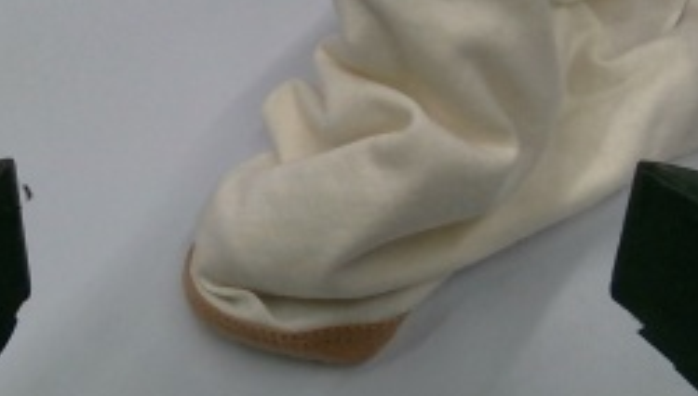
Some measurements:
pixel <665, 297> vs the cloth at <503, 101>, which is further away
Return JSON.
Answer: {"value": "cloth at <503, 101>"}
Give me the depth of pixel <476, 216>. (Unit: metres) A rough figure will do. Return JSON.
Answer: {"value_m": 0.14}
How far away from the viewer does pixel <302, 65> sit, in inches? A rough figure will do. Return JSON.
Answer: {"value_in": 8}
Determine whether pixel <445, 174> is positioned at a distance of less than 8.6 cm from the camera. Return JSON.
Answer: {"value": false}
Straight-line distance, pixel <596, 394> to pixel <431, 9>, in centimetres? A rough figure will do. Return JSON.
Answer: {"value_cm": 9}
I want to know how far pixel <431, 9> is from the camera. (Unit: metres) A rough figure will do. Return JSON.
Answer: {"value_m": 0.12}
